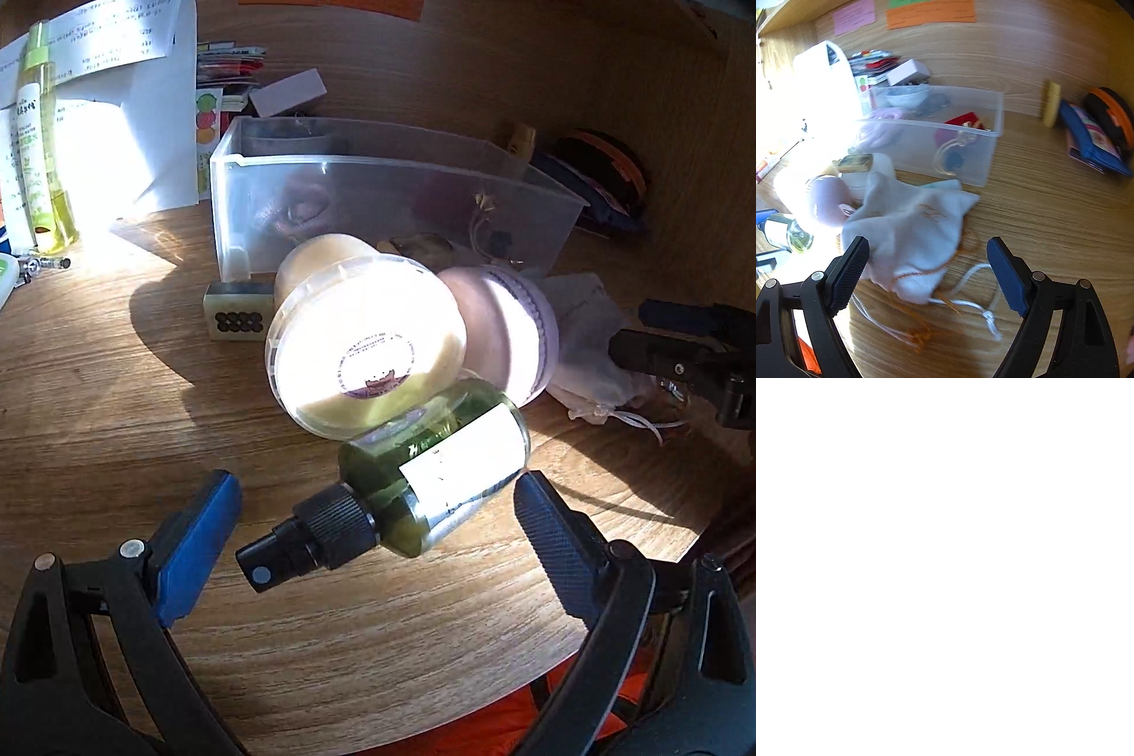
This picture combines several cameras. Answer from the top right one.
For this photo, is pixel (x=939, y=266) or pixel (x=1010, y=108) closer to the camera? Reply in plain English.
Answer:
That would be pixel (x=939, y=266).
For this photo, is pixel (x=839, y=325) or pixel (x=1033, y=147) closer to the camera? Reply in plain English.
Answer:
That would be pixel (x=839, y=325).
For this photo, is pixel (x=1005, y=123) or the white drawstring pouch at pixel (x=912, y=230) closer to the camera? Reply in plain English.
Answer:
That would be the white drawstring pouch at pixel (x=912, y=230).
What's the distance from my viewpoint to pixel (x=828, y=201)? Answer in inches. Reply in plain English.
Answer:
Somewhere near 5 in.
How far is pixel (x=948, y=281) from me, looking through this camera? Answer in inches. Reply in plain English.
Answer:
The camera is 5 in from pixel (x=948, y=281).
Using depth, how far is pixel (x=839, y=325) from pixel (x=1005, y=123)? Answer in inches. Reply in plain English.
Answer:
About 16 in.
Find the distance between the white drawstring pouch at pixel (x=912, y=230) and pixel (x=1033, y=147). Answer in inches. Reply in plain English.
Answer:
About 10 in apart.
